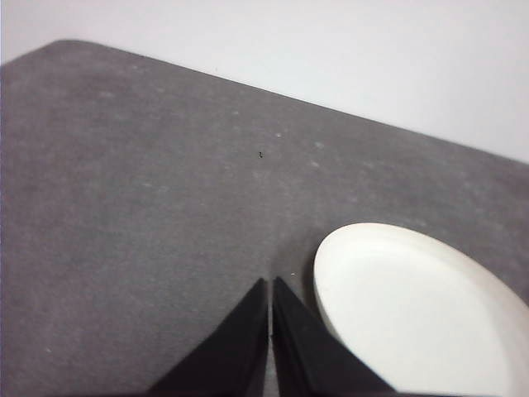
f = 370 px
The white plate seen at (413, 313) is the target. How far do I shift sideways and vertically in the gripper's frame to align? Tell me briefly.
It's 12 cm to the right and 13 cm down.

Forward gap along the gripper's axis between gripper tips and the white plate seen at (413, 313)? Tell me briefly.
Around 16 cm forward.

